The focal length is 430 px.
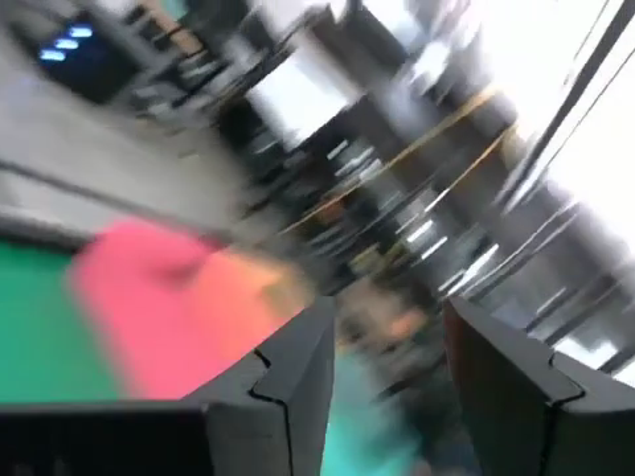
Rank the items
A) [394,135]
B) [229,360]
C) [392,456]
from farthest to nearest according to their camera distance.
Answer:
1. [394,135]
2. [392,456]
3. [229,360]

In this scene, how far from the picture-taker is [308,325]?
0.087m

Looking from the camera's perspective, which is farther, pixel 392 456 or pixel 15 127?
pixel 15 127

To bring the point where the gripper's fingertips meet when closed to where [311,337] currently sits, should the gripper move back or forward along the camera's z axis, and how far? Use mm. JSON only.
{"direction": "back", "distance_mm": 27}

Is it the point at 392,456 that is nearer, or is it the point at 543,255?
the point at 392,456

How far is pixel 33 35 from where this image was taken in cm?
304.7

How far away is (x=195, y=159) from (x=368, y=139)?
180.3cm

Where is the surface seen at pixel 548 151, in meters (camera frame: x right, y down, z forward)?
(1.865, -0.701, 3.317)

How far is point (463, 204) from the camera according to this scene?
398.5 cm

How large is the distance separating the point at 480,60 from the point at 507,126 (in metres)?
0.664

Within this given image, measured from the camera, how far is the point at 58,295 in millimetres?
373

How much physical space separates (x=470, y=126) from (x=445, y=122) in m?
0.243

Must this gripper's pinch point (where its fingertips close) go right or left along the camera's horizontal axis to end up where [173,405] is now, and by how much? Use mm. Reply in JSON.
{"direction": "left", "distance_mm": 31}

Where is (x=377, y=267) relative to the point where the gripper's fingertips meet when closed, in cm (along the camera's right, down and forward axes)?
(58.7, 27.6, 413.1)

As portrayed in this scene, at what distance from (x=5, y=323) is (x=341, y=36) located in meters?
4.624

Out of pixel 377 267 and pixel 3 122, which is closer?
pixel 3 122

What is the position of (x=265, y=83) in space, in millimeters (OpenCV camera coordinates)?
(-550, -1651, 4657)

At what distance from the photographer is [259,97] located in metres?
4.681

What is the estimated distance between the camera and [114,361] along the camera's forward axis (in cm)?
37.3

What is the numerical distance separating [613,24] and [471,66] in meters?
1.724

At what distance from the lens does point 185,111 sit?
14.274 ft

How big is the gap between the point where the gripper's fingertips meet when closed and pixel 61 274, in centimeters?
37.6

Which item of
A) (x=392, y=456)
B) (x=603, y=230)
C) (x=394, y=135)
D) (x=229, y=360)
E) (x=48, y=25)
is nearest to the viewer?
(x=229, y=360)

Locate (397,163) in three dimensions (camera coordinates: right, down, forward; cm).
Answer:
(79.9, -74.1, 421.3)

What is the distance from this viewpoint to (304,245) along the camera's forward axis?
4.509 metres

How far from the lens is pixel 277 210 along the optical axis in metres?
4.587

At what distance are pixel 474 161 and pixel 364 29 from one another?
5.754ft
